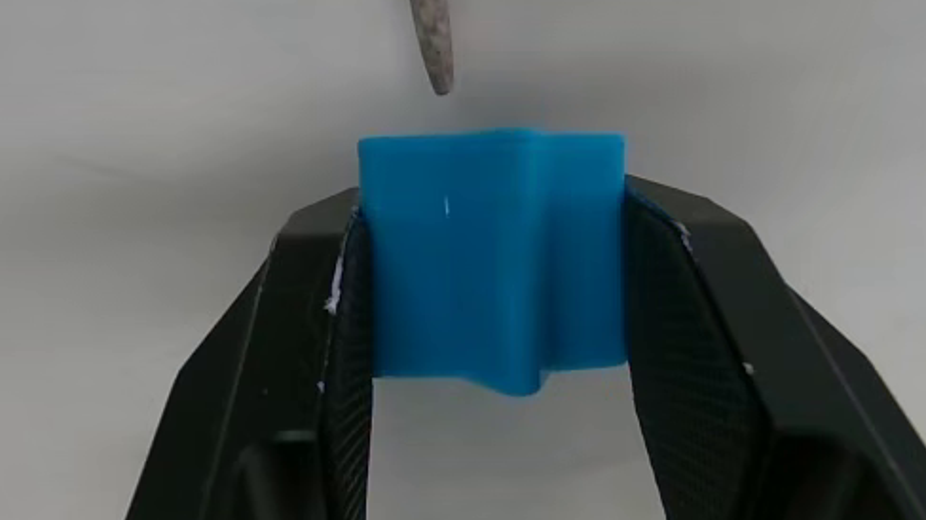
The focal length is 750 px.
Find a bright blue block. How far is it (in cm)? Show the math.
Position in the image: (492, 224)
Endpoints: (491, 133), (493, 388)
Span in the image = sqrt((493 - 491)^2 + (388 - 133)^2) = 255 px
Real span ≈ 2.9 cm
Depth = focal length * real span / span in the image = 750 * 2.9 / 255 = 8.5 cm
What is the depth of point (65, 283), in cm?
10.3
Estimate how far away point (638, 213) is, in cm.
8.4
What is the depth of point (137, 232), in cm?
10.4
